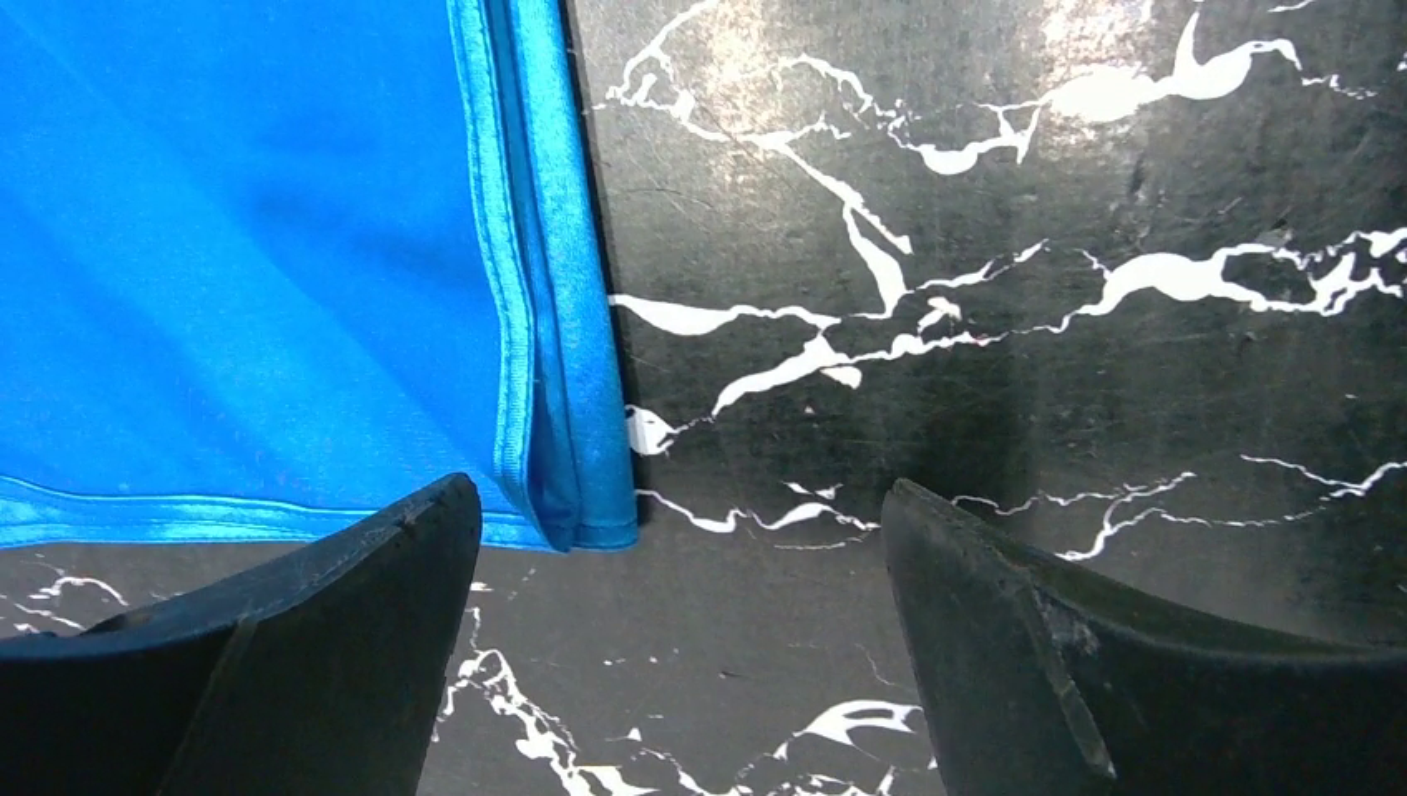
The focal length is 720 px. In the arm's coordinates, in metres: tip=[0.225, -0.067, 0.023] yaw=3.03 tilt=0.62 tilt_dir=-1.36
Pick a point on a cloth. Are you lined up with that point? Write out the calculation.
Cloth: at (306, 322)
Going straight down, the gripper lands at: (692, 467)
Error right in the picture ≈ -0.094 m
Error up in the picture ≈ 0.029 m
Picture right, in the arm's axes = (cos(yaw), sin(yaw)) = (cos(3.03), sin(3.03)) = (-0.994, 0.111)
Picture up, in the arm's axes = (-sin(yaw), cos(yaw)) = (-0.111, -0.994)
Move = error right × picture right + error up × picture up = -0.094 × (-0.994, 0.111) + 0.029 × (-0.111, -0.994) = (0.090, -0.039) m
Target = tip + move = (0.225, -0.067) + (0.090, -0.039) = (0.315, -0.106) m
Distance to move = √(0.090² + (-0.039)²) = 0.098 m
Lined up (within 0.02 m)? 0.098 ≥ 0.02, so no
